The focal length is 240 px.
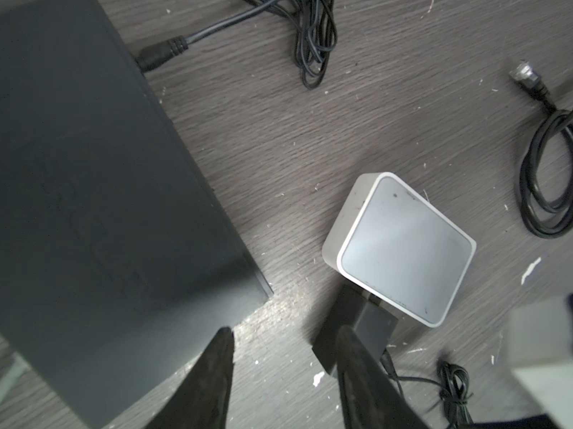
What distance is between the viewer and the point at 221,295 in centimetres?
12.6

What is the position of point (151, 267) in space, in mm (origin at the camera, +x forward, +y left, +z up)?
(115, 65, -24)

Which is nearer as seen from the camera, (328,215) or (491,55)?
(328,215)

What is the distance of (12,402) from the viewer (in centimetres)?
12.3

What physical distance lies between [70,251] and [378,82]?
0.202 metres

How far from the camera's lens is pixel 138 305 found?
0.115 m

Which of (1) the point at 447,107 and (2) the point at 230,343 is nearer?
(2) the point at 230,343

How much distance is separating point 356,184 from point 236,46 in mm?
112

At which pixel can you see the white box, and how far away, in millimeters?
(399, 249), 164 millimeters

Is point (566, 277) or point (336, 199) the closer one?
point (336, 199)

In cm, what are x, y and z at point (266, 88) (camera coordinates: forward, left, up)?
(14.7, 1.2, 7.4)

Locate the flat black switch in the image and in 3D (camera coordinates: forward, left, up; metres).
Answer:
(72, 178), at (0.101, 0.092, 0.015)

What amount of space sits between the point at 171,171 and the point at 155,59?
2.05 inches

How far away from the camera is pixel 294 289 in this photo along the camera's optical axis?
16.7cm

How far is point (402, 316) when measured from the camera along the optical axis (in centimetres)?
20.0

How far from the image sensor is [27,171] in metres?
0.096

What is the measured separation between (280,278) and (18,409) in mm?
149

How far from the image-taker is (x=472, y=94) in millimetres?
200

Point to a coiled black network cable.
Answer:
(549, 167)

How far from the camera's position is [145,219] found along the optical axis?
112 millimetres
